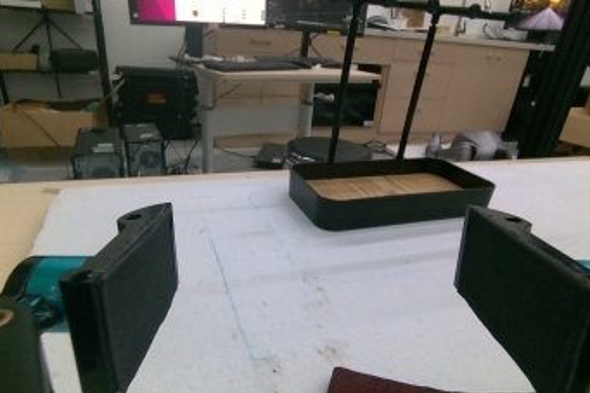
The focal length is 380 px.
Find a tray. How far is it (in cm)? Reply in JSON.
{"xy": [372, 201], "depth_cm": 33.2}
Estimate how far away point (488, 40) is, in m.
2.977
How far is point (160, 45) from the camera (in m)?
2.783
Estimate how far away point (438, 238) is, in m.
0.336
